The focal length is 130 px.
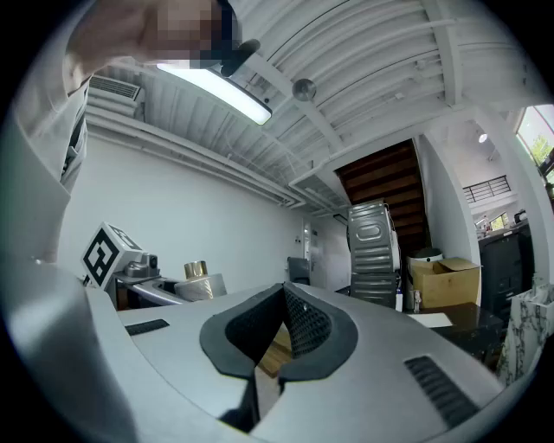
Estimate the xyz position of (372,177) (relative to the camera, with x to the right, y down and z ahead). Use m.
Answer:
(1.438, -0.668, 1.780)

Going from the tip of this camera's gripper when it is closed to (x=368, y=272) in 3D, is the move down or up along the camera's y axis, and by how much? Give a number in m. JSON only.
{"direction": "down", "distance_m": 0.521}

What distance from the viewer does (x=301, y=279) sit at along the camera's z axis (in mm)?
2470

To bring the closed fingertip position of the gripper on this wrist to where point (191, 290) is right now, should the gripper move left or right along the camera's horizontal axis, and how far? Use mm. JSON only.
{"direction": "left", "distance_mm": 102}

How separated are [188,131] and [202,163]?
0.546 meters

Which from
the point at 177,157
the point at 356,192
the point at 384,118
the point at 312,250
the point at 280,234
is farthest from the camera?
the point at 312,250

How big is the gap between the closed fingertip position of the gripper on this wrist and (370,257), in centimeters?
154.3

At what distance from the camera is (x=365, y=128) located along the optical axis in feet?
4.192

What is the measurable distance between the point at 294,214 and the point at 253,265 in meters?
1.581

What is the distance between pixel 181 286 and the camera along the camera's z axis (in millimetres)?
130

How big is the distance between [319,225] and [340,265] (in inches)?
66.29

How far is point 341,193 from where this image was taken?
8.093ft

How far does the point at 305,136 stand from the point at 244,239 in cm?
180.5

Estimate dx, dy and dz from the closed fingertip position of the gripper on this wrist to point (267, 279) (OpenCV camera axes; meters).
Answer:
(-0.245, 0.996, 2.067)

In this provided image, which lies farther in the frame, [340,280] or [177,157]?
[340,280]

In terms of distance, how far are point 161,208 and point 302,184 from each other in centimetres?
243.4

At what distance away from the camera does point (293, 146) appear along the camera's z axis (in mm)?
1775

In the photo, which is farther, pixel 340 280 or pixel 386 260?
pixel 340 280

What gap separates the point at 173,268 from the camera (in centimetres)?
127.5

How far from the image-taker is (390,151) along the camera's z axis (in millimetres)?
1401

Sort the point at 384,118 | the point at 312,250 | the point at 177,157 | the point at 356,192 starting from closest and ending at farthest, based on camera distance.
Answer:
the point at 384,118
the point at 177,157
the point at 356,192
the point at 312,250

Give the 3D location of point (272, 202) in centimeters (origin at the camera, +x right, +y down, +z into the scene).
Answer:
(-20.8, -37.1, 270.2)

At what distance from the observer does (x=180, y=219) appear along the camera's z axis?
146.9 cm

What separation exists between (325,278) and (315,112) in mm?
3579

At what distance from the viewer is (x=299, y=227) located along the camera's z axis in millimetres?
3118

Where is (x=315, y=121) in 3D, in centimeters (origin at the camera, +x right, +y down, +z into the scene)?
(37.5, -110.9, 124.3)
